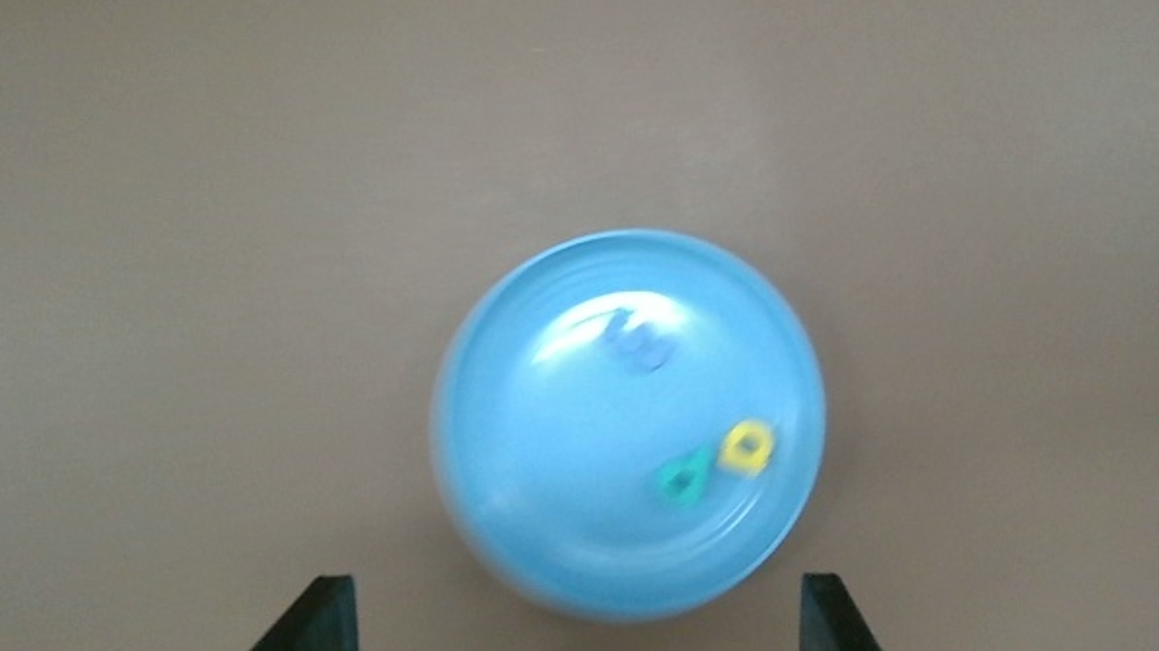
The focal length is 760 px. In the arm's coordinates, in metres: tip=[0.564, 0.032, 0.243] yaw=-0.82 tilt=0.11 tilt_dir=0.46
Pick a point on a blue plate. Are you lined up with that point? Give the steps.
Blue plate: pixel (564, 473)
Spot straight below the gripper: (597, 428)
Error right in the picture ≈ -0.018 m
Error up in the picture ≈ -0.023 m
Picture right, in the arm's axes = (cos(yaw), sin(yaw)) = (cos(-0.82), sin(-0.82)) = (0.682, -0.731)
Picture up, in the arm's axes = (-sin(yaw), cos(yaw)) = (0.731, 0.682)
Move = error right * picture right + error up * picture up = -0.018 * (0.682, -0.731) + (-0.023) * (0.731, 0.682) = (-0.029, -0.003) m
Goal = tip + move = (0.564, 0.032) + (-0.029, -0.003) = (0.535, 0.029) m
Length of the move = sqrt((-0.029)^2 + (-0.003)^2) = 0.029 m
Lined up (within 0.02 m)? 0.029 >= 0.02, so no
